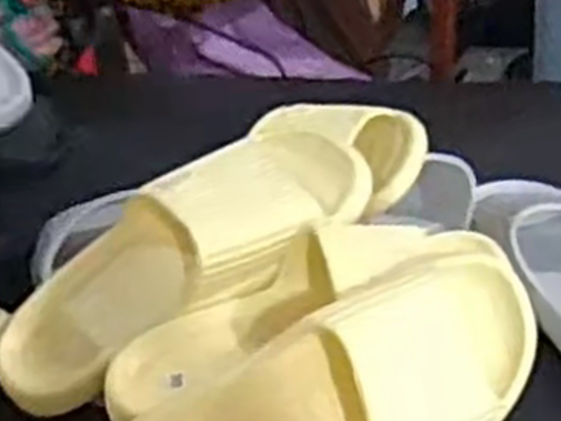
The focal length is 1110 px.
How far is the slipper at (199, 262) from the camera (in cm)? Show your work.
Edges: (0, 382), (343, 145)
Real size parallel to the image plane ≈ 25.8 cm
Size in the image = √((343 - 0)² + (382 - 145)²) = 417 px
Distance = focal length × real size / size in the image = 1110 × 25.8 / 417 = 68.7 cm
